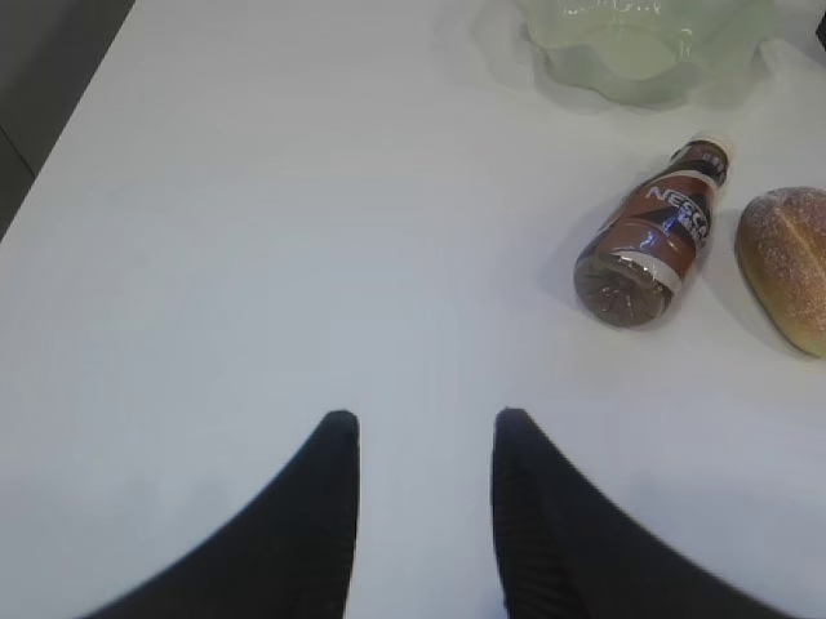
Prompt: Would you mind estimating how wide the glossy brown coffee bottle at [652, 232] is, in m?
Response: 0.055 metres

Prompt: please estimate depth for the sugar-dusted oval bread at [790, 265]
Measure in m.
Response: Its depth is about 0.363 metres.

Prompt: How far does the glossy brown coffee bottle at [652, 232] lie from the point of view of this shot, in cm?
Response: That's 36.6 centimetres.

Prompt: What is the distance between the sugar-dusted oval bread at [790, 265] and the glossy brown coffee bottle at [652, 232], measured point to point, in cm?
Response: Around 7.9 centimetres, point to point.

